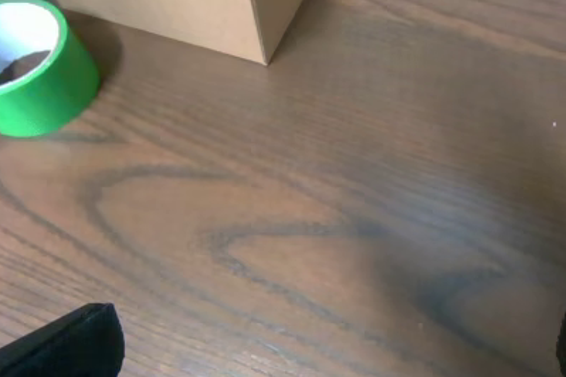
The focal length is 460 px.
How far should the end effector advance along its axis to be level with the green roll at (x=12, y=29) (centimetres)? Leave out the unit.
27.8
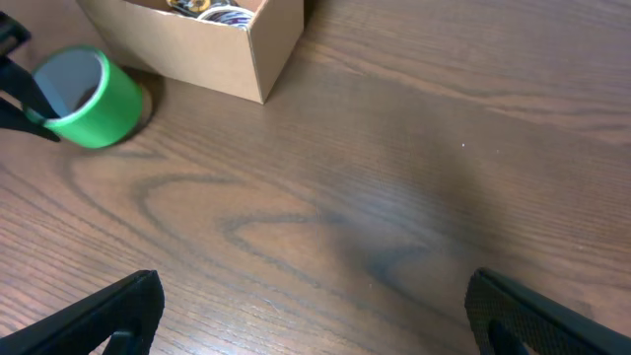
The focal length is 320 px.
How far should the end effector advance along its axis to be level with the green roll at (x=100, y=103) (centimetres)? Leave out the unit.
20.9
